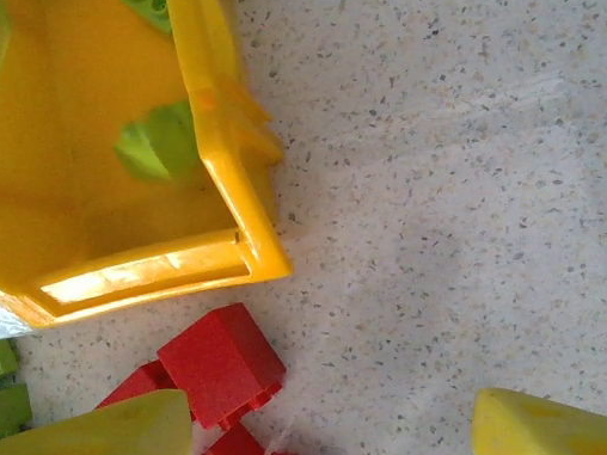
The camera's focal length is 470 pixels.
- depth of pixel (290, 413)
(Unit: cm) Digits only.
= 21.1
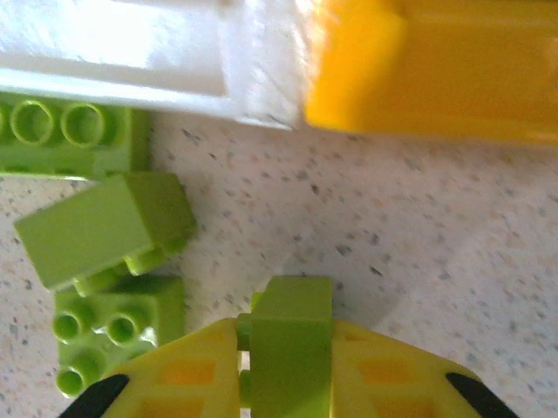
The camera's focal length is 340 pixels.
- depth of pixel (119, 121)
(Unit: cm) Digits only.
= 9.8
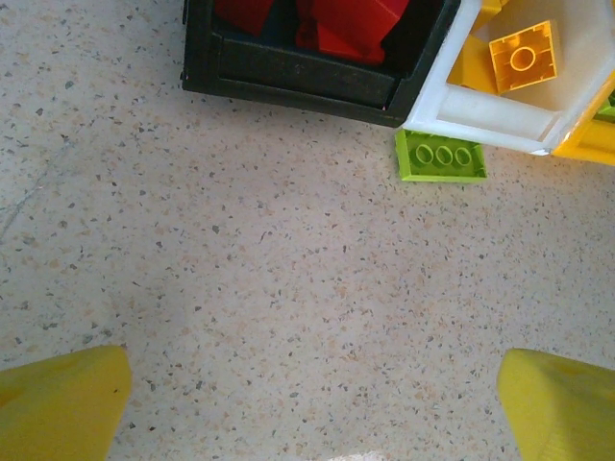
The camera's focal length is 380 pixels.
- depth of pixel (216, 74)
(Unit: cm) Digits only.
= 16.8
